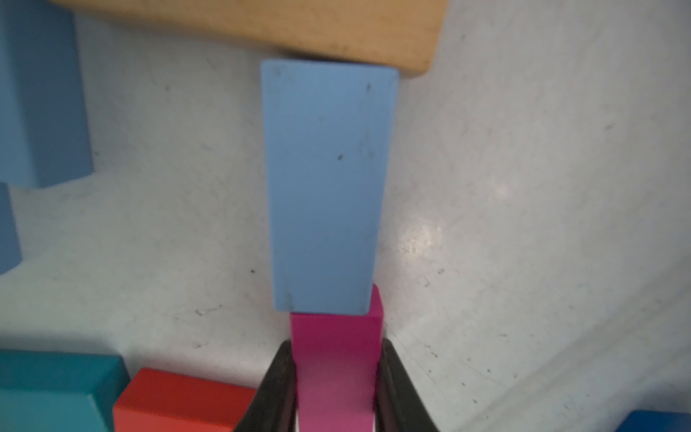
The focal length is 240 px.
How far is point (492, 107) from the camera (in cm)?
6.6
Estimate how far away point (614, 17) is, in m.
0.059
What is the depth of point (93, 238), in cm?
7.9
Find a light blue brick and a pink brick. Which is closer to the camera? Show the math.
Light blue brick: pixel (324, 186), depth ≈ 5.8 cm
Pink brick: pixel (336, 359), depth ≈ 7.9 cm
Compare the depths: 5.8 < 7.9
Closer to the camera: light blue brick
